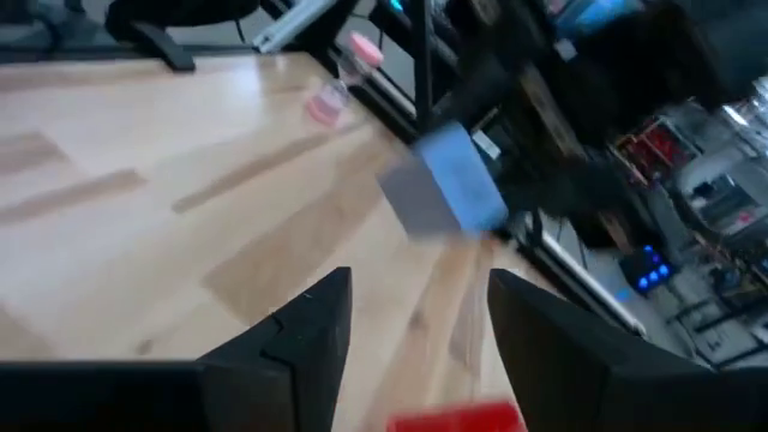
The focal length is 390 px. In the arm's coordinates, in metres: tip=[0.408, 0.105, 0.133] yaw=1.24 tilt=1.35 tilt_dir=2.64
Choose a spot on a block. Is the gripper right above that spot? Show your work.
Block: at (444, 191)
Going straight down, the gripper lands: below the picture
Error right in the picture ≈ 0.021 m
Error up in the picture ≈ 0.068 m
Picture right, in the arm's axes = (cos(yaw), sin(yaw)) = (cos(1.24), sin(1.24)) = (0.325, 0.946)
Picture up, in the arm's axes = (-sin(yaw), cos(yaw)) = (-0.946, 0.325)
Move = error right · picture right + error up · picture up = 0.021 · (0.325, 0.946) + 0.068 · (-0.946, 0.325) = (-0.058, 0.042) m
Target = tip + move = (0.408, 0.105) + (-0.058, 0.042) = (0.350, 0.147) m
Distance to move = √((-0.058)² + 0.042²) = 0.072 m
Lined up (within 0.02 m)? 0.072 ≥ 0.02, so no
